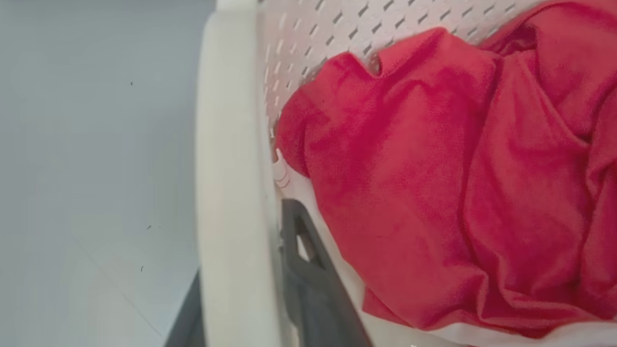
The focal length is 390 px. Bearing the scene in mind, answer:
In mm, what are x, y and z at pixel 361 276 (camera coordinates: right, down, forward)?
(24, 47, 181)

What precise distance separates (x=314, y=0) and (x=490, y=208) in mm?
123

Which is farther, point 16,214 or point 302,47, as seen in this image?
point 16,214

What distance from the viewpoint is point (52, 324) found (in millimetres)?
215

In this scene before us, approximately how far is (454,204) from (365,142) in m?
0.051

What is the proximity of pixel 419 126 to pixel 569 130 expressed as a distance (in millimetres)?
69

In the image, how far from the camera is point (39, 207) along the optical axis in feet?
0.731

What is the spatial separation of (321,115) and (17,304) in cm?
20.9

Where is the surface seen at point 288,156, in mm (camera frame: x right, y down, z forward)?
(-10, -8, 185)

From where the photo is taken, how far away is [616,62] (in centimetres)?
18.9

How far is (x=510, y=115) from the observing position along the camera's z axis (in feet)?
0.625

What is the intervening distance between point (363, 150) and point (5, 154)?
0.216 metres

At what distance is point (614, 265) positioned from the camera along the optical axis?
0.597 ft

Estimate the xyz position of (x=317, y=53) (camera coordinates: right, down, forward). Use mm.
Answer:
(3, -53, 174)

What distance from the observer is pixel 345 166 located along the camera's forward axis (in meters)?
0.187

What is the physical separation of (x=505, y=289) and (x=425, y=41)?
12.0cm

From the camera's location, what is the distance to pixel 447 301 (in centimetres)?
17.8

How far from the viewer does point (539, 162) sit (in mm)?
192

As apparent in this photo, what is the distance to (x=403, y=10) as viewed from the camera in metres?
0.183
